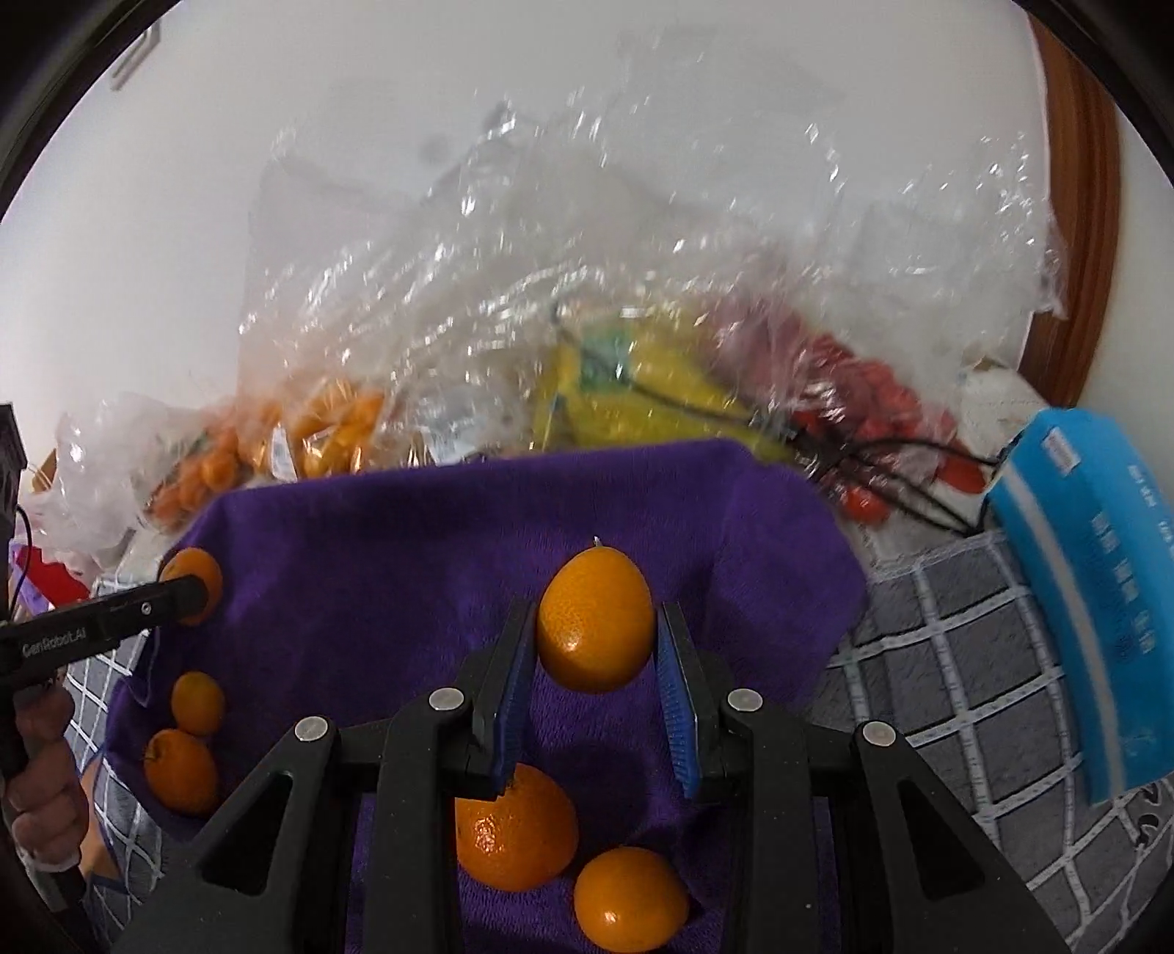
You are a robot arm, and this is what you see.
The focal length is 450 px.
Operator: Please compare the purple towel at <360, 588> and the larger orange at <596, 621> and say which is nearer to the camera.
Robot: Looking at the purple towel at <360, 588> and the larger orange at <596, 621>, what sits nearer the lens is the larger orange.
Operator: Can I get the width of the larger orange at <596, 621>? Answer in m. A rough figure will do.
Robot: The physical width of the larger orange at <596, 621> comes out to 0.03 metres.
